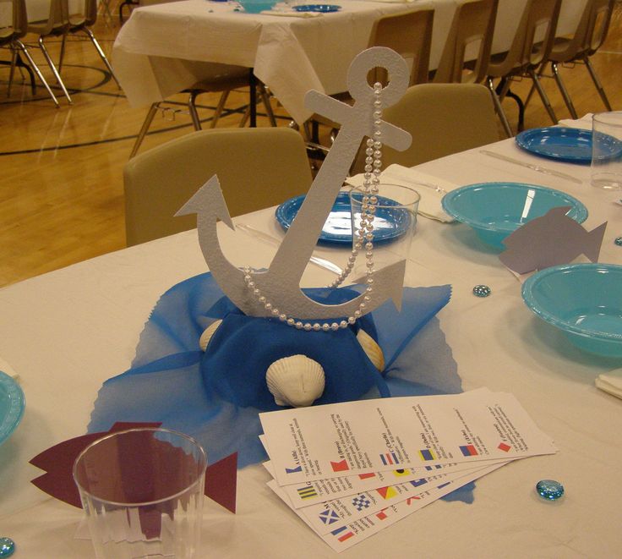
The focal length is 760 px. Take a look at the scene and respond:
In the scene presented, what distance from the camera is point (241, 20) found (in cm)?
294

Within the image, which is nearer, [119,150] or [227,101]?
[119,150]

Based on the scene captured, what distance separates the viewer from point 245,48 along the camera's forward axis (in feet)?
9.78

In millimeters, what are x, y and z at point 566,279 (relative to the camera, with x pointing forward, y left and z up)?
(1062, -358, 0)

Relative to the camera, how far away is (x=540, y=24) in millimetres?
3838

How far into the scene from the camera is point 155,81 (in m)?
3.34

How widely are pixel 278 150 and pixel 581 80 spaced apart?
5.03 meters

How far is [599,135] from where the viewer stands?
142 centimetres

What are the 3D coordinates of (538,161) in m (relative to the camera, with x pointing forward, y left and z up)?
(1.71, -0.51, 0.26)

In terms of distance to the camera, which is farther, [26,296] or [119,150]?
[119,150]

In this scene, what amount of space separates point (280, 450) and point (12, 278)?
211cm

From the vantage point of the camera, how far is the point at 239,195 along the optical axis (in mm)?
1645

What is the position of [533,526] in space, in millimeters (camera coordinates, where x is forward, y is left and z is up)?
(692, -203, -225)

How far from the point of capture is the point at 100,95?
5.25m

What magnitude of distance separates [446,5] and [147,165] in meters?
2.47

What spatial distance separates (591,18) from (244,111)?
213cm

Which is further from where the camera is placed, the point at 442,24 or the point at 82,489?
the point at 442,24

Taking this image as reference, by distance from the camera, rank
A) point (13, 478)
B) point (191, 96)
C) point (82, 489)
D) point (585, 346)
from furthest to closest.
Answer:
point (191, 96), point (585, 346), point (13, 478), point (82, 489)

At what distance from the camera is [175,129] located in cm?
451

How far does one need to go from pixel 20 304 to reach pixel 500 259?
0.70 m

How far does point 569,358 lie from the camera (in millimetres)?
955

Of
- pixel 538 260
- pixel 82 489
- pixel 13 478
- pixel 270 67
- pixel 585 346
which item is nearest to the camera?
pixel 82 489

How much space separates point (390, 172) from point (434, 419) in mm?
827
